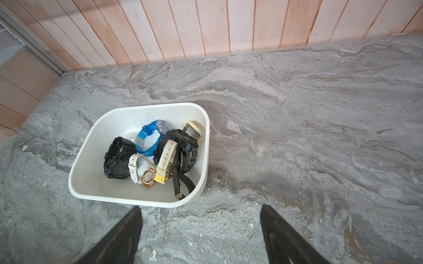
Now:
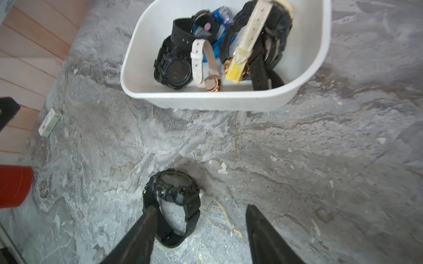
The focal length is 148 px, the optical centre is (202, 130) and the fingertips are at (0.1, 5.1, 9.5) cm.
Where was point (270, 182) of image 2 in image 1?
out of view
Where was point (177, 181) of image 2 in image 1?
out of view
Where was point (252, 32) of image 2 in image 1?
[165, 160]
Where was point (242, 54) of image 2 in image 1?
[161, 170]
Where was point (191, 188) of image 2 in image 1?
out of view
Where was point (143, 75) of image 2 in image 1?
[92, 168]
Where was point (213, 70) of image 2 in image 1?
[150, 165]
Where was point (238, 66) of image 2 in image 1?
[161, 175]
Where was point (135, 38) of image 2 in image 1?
[89, 139]
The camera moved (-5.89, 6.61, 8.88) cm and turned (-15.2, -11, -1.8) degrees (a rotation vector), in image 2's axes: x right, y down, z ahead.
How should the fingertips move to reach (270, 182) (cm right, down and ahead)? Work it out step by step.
Match in image 1: out of view, so can't triangulate
Depth by eye ≈ 16.8 cm
Right of the camera ≈ 7.7 cm
Down from the camera ≈ 5.5 cm
Offset = (right, down, depth) - fingertips = (7.7, 5.5, 16.8) - (0.1, 5.1, 9.5) = (7.6, 0.4, 7.3) cm
Between the fingers? no
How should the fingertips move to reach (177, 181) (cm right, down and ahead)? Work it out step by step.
Match in image 1: out of view, so can't triangulate
Depth by eye ≈ 17.5 cm
Right of the camera ≈ -3.0 cm
Down from the camera ≈ 5.7 cm
Offset = (right, down, depth) - fingertips = (-3.0, 5.7, 17.5) - (0.1, 5.1, 9.5) = (-3.1, 0.6, 8.0) cm
Between the fingers? no
